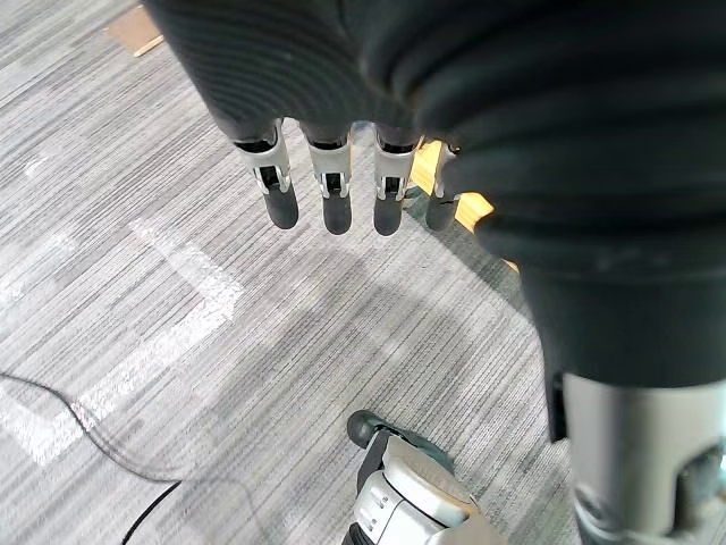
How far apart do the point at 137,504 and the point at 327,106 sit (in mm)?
658

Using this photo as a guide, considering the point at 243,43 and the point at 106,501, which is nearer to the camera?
the point at 243,43

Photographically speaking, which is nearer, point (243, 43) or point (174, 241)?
point (243, 43)

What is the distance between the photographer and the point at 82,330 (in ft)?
1.888

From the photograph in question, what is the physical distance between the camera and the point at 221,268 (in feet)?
1.997

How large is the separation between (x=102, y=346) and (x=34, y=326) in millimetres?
127

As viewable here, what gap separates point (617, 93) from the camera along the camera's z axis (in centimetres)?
4.6

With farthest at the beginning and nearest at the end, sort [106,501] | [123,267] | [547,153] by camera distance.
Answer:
[123,267] → [106,501] → [547,153]

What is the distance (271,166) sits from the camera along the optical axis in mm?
138

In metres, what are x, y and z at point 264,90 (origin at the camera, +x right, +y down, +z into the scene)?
(-0.025, -0.045, 0.080)

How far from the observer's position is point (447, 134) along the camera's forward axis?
0.067 m

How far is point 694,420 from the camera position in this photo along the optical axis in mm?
57

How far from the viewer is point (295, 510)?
512 mm

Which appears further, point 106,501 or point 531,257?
point 106,501

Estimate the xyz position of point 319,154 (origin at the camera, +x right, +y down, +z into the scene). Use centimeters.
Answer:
(-2.3, -5.3, 14.2)

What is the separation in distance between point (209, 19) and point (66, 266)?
0.747m

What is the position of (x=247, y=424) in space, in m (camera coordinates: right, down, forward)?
(-0.199, 0.222, 0.540)

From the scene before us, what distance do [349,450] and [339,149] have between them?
1.667ft

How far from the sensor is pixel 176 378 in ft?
1.821

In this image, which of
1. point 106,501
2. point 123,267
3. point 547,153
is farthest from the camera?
point 123,267

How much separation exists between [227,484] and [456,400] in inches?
14.87

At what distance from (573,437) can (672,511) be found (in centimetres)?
1.8

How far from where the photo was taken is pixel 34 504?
500mm
